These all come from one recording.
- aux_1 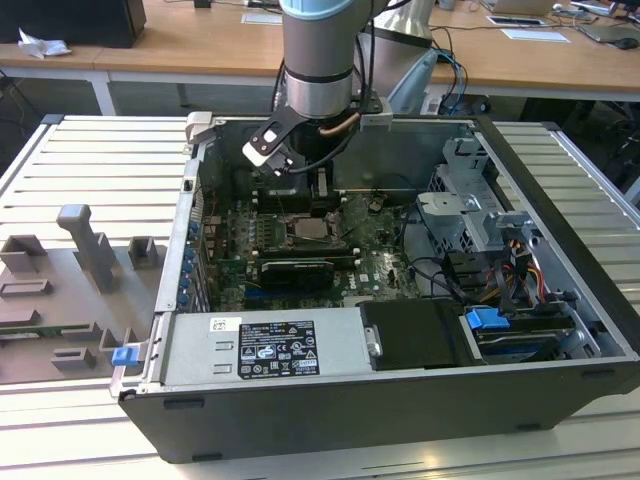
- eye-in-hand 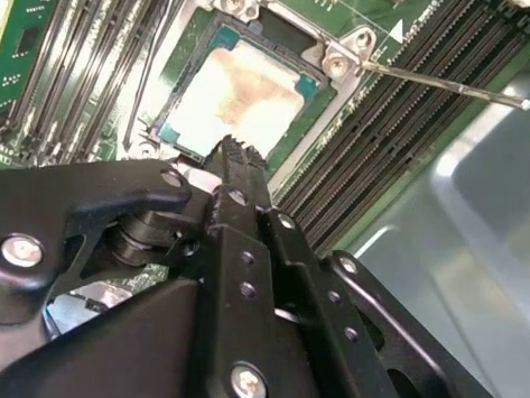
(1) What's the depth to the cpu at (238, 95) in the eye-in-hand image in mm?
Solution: 173mm
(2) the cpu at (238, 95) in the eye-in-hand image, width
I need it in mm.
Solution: 44mm
